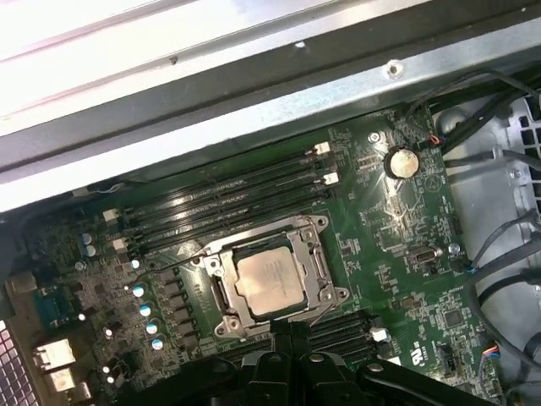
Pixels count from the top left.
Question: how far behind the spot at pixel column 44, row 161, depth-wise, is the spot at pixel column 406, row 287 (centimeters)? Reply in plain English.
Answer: Looks like 16.1 cm.

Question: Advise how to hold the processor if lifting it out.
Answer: by its edges, without touching the underside contacts

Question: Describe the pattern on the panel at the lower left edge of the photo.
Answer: a grid of small openings

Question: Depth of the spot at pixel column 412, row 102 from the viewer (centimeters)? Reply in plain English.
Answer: Its depth is about 23.5 cm.

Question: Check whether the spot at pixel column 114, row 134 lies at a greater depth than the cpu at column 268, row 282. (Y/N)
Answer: N.

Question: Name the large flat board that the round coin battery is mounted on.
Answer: the green circuit board

